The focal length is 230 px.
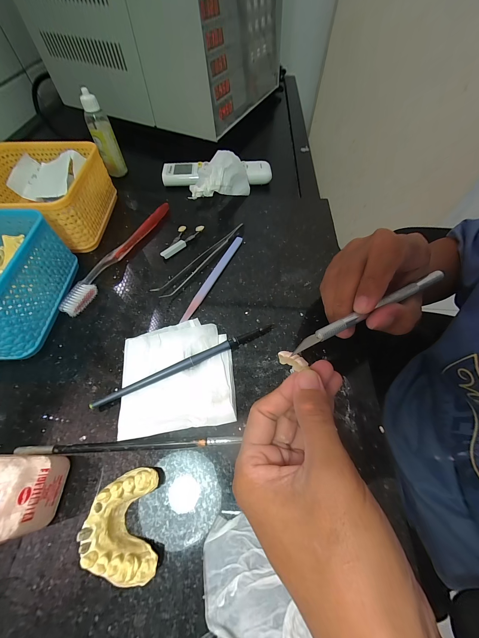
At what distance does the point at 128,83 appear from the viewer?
1.304 ft

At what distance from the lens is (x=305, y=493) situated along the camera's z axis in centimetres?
11.0

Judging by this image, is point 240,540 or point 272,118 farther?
point 272,118

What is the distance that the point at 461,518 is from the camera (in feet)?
0.904

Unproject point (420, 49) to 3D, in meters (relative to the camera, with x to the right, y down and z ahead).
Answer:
(0.742, -1.110, 0.950)

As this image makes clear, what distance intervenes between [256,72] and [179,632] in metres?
0.768

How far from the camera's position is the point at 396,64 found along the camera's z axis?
3.128ft

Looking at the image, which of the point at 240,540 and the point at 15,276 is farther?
the point at 15,276

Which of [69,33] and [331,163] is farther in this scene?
[331,163]

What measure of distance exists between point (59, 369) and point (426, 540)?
0.487 m

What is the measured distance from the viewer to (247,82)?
1.468 feet

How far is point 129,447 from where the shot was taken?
171 millimetres

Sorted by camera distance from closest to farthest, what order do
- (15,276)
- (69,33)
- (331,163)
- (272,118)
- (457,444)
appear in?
(15,276) < (457,444) < (69,33) < (272,118) < (331,163)

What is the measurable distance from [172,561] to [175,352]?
0.453 ft

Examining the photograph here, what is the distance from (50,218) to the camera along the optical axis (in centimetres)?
23.6

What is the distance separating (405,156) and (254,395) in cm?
138.3

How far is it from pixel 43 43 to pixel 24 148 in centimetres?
28.6

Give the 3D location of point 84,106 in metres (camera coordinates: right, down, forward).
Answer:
(-0.215, -0.294, 0.321)

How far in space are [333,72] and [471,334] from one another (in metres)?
1.063

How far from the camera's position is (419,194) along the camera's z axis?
1.126m

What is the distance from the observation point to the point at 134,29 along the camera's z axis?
1.076ft

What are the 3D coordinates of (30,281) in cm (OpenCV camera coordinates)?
(-18.3, -3.3, 20.2)

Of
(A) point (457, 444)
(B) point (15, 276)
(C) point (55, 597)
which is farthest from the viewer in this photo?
(A) point (457, 444)
